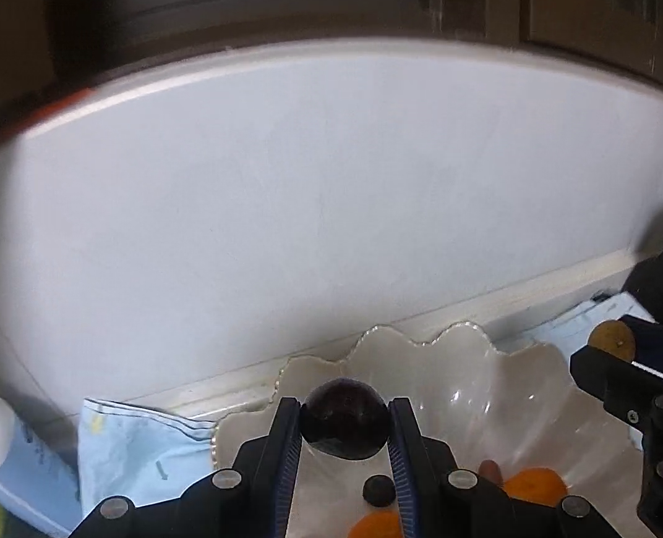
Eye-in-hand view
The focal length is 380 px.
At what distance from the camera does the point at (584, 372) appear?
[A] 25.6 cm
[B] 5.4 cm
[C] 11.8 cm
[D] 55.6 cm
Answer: C
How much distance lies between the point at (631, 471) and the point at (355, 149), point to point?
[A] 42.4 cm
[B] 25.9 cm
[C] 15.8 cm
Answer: B
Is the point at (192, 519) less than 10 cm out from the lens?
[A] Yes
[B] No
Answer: A
